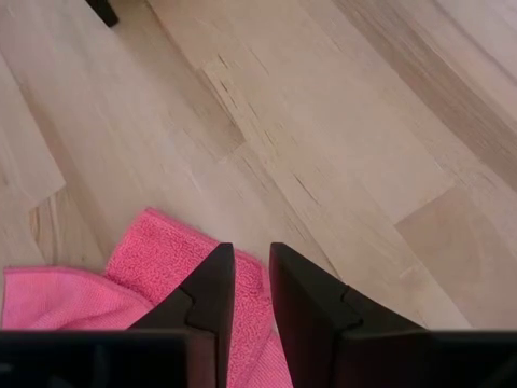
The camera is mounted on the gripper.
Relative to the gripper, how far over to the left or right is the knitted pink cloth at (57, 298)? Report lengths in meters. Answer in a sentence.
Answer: Relative to the jaws, the side-to-side position of the knitted pink cloth at (57, 298) is 0.130 meters left.
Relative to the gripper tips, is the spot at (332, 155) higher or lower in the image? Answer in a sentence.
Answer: The spot at (332, 155) is higher in the image.
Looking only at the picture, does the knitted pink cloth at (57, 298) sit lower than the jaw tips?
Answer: Yes.
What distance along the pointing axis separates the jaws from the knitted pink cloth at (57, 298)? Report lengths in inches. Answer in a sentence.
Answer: The approach-axis offset between the TCP and the knitted pink cloth at (57, 298) is 4.4 inches.
